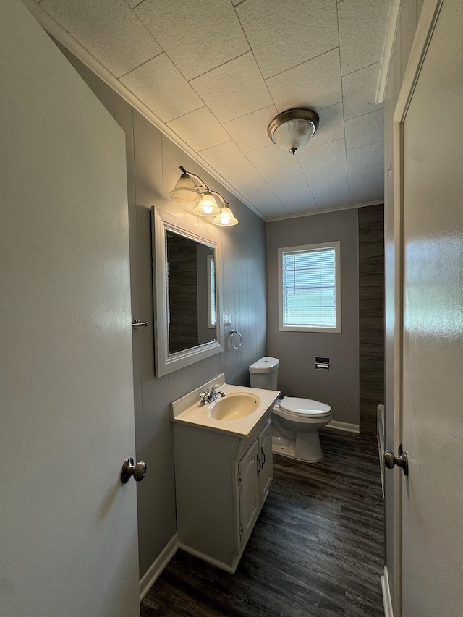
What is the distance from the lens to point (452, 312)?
43 centimetres

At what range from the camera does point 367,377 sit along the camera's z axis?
8.75 ft

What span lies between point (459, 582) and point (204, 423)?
115cm

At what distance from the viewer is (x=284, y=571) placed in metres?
1.33

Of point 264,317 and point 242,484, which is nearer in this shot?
point 242,484

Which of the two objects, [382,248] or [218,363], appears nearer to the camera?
[218,363]

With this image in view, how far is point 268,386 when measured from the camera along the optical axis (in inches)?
96.2

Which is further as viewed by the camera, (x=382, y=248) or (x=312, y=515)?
(x=382, y=248)

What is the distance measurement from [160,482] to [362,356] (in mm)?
2320

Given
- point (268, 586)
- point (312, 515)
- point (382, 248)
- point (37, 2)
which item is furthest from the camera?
point (382, 248)

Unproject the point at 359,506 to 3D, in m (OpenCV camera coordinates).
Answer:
(0.93, 1.44, 1.74)

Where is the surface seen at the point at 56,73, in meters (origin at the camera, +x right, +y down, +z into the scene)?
(-0.41, -0.56, 0.57)

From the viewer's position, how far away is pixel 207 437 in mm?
1394

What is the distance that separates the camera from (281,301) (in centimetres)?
308

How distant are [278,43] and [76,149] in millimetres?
972

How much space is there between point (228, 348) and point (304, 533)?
134 centimetres

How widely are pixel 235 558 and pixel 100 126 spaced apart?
82.5 inches

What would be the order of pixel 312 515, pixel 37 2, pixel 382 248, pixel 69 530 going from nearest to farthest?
pixel 69 530 < pixel 37 2 < pixel 312 515 < pixel 382 248

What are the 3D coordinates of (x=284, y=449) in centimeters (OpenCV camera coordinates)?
(52, 138, 235)

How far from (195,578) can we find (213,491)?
434 mm

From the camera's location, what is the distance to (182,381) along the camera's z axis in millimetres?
1559

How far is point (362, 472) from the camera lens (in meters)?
2.10

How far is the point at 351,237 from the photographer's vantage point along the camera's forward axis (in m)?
2.72
